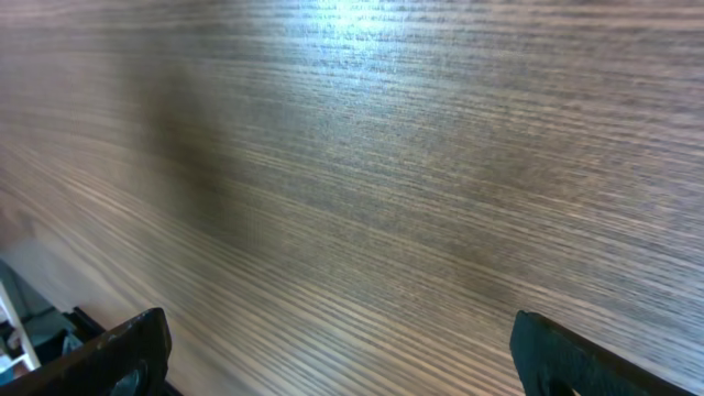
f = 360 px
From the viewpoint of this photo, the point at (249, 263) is 22.0 centimeters away.
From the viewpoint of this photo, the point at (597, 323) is 11.9 centimeters away.
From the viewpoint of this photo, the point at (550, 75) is 10.4 centimeters away.
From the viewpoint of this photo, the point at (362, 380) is 19.7 centimeters away.
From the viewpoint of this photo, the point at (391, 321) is 17.0 centimeters away.
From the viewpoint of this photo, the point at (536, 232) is 12.0 centimeters away.
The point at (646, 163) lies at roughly 9.8 centimeters from the camera.
